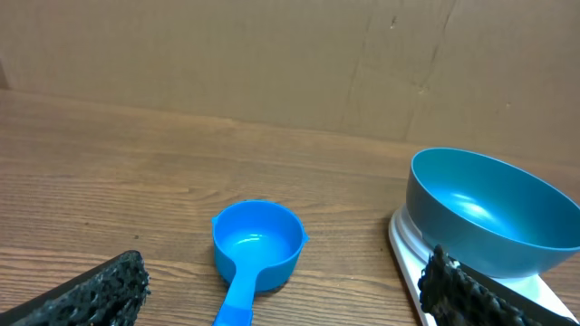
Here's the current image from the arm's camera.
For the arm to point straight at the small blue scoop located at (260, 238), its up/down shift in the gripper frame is 14.0 cm down.
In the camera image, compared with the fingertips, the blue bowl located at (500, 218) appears higher.
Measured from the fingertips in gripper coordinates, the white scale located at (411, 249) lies 13.1 cm right, 15.0 cm down and 17.3 cm forward.
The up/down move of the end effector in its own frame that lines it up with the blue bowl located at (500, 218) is 14.4 cm down.
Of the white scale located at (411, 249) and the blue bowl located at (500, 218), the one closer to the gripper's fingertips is the white scale.
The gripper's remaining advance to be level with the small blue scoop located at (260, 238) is 17.9 cm.
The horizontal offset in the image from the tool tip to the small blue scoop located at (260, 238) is 3.3 cm left.
